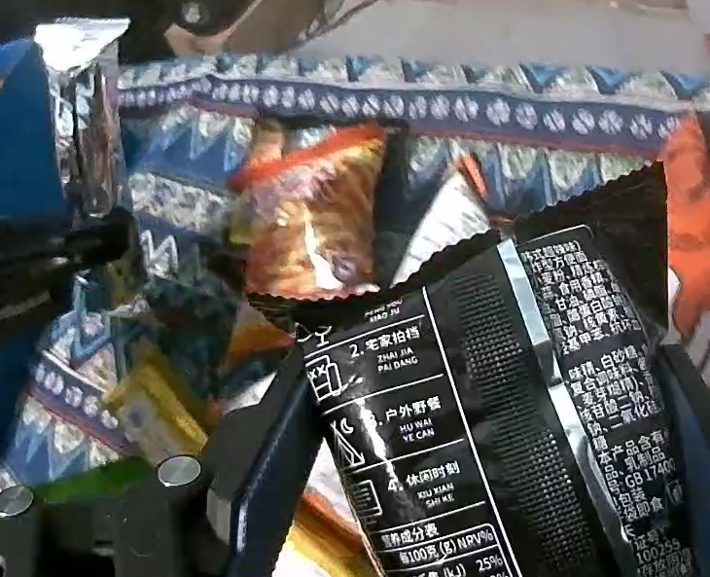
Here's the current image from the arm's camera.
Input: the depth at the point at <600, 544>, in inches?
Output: Close to 3.3 inches.
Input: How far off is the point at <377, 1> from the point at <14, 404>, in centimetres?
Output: Straight line: 88.7 centimetres.
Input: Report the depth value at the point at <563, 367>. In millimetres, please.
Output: Around 93 millimetres.
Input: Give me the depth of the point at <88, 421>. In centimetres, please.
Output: About 30.7 centimetres.
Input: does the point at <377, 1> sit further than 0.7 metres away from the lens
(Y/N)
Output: Y
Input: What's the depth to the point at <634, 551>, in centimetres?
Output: It's about 8.3 centimetres away.
